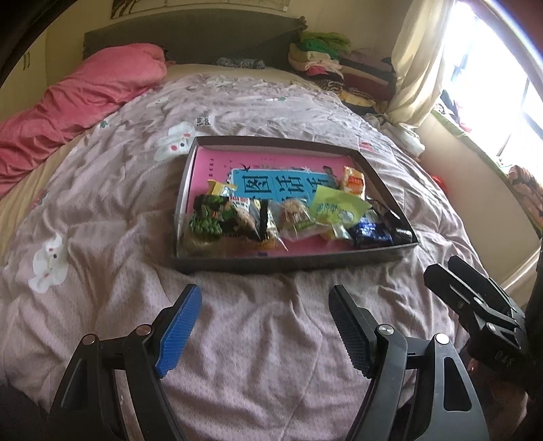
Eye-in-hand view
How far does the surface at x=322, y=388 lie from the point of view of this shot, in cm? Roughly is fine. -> 15
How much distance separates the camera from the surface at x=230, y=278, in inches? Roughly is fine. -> 8
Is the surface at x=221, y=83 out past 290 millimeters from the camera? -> yes
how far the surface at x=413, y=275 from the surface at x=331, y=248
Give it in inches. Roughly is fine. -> 6
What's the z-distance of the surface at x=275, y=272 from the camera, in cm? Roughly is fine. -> 21
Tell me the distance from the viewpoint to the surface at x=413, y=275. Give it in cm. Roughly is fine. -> 24
